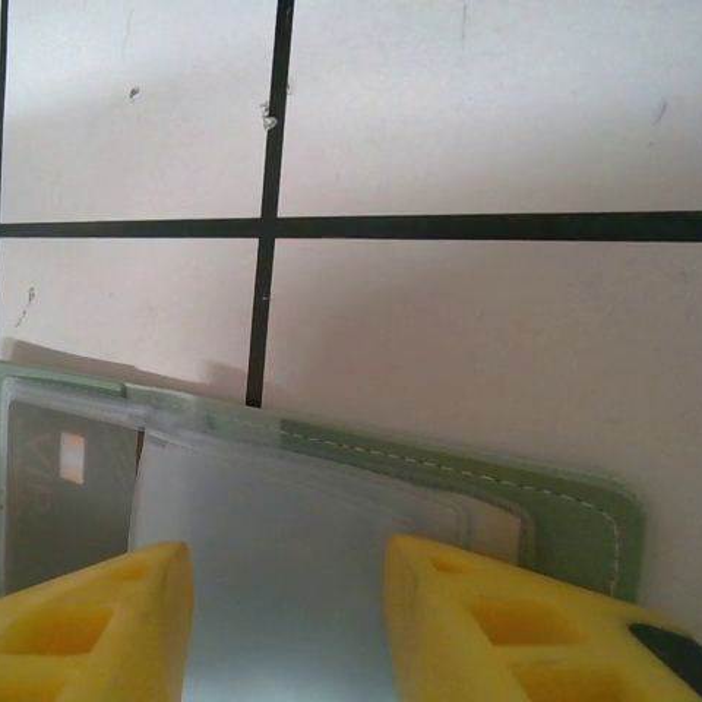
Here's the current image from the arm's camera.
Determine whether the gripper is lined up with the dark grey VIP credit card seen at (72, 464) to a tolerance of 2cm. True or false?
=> false
